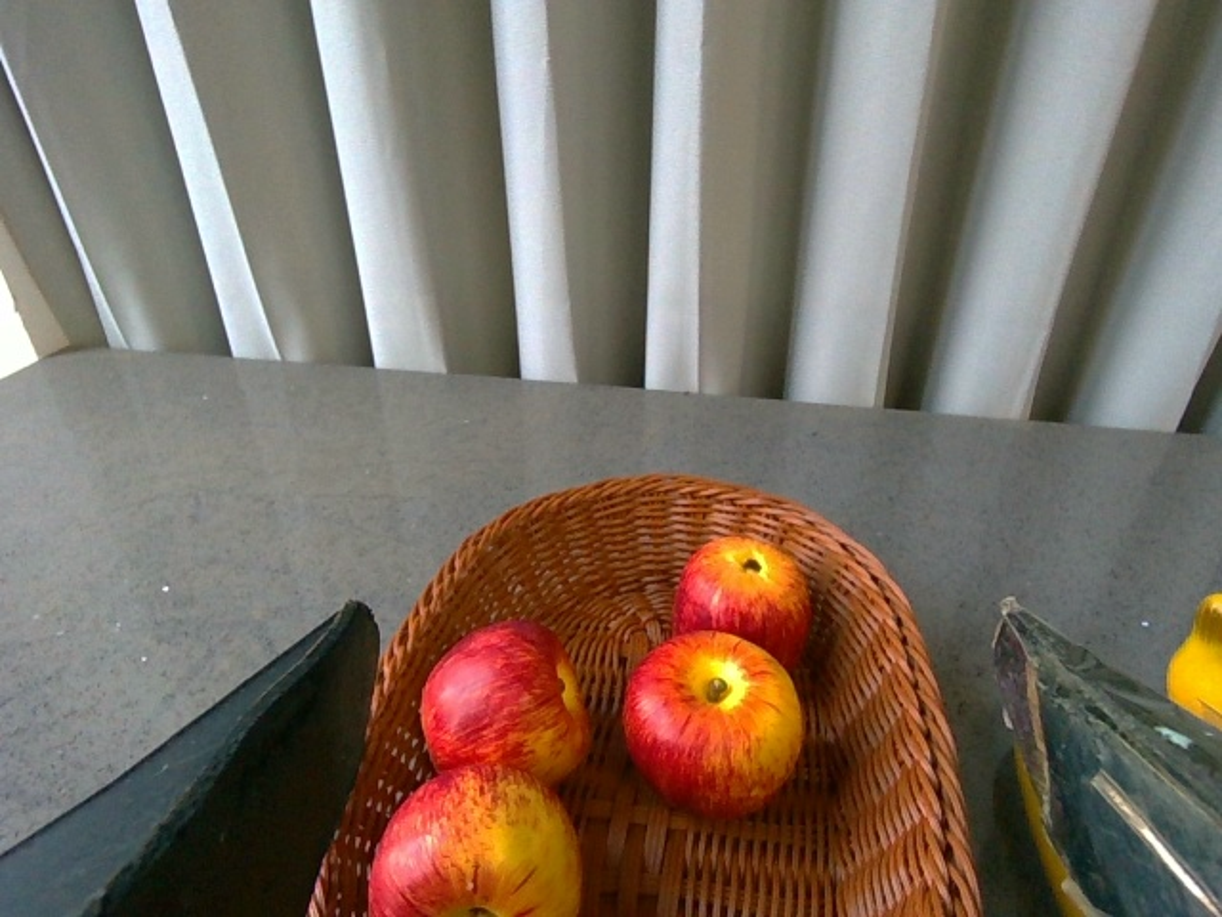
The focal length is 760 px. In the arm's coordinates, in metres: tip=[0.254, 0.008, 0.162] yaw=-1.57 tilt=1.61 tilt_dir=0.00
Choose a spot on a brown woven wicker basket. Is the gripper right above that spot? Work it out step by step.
Brown woven wicker basket: pixel (898, 767)
Where the gripper would land: below the picture
Offset right in the picture ≈ 0.111 m
Offset up in the picture ≈ 0.130 m
Picture right, in the arm's axes = (cos(yaw), sin(yaw)) = (cos(-1.57), sin(-1.57)) = (0.001, -1.000)
Picture up, in the arm's axes = (-sin(yaw), cos(yaw)) = (1.000, 0.001)
Move = offset right × picture right + offset up × picture up = 0.111 × (0.001, -1.000) + 0.130 × (1.000, 0.001) = (0.130, -0.111) m
Target = tip + move = (0.254, 0.008) + (0.130, -0.111) = (0.384, -0.103) m
Length of the move = √(0.130² + (-0.111)²) = 0.171 m
Lined up (within 0.02 m)? 0.171 ≥ 0.02, so no
